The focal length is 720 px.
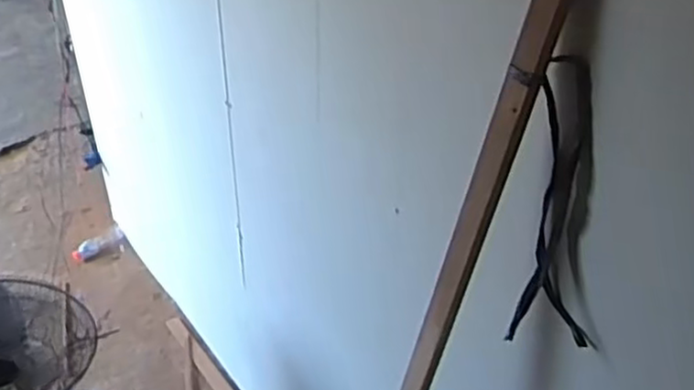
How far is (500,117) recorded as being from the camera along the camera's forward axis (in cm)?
86.5

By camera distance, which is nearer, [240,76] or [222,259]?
[240,76]

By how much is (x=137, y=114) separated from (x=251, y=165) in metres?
0.769

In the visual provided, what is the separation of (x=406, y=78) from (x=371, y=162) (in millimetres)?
183

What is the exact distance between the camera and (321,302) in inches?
71.31

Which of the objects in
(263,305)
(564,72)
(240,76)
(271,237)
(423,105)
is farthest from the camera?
(263,305)

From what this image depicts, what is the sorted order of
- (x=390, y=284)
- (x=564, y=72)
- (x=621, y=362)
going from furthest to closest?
(x=390, y=284) → (x=621, y=362) → (x=564, y=72)

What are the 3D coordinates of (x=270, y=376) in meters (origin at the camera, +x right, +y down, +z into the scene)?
(-0.246, 0.585, 2.305)

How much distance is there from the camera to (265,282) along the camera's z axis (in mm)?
2062

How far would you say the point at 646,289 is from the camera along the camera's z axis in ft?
2.944

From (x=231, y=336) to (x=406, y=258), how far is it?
4.478 feet

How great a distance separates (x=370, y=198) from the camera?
137.4 centimetres

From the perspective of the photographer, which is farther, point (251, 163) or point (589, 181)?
point (251, 163)

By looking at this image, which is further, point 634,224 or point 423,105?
point 423,105

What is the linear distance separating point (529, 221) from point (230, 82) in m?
0.929

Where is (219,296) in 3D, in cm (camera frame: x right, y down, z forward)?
(-44.8, 35.5, 251.2)

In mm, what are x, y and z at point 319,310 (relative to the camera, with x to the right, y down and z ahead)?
(-69, 297, 1835)

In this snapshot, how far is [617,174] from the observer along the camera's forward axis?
85.1cm

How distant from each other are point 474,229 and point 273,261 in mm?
1083

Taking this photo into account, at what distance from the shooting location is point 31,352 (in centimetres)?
196.2

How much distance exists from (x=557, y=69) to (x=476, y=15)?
27.3 centimetres

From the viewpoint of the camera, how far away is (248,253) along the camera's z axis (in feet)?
6.741

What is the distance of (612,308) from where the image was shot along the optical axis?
94.8 cm
